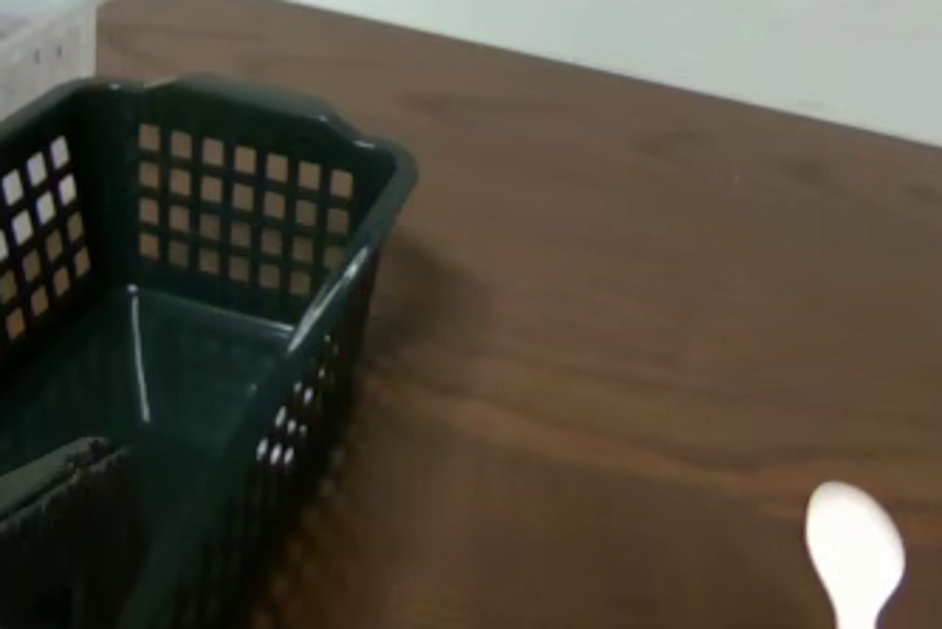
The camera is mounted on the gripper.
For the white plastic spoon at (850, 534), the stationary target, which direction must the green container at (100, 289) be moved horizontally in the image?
right
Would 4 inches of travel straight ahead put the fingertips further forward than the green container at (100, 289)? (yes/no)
no
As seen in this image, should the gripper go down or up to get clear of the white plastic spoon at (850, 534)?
up
